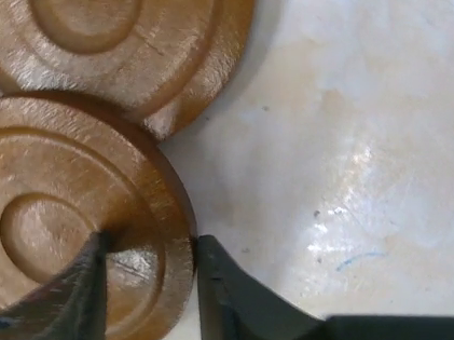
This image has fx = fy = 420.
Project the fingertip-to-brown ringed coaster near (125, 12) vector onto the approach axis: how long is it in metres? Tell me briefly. Close to 0.049 meters.
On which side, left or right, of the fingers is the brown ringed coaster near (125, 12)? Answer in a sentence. I'm going with left.
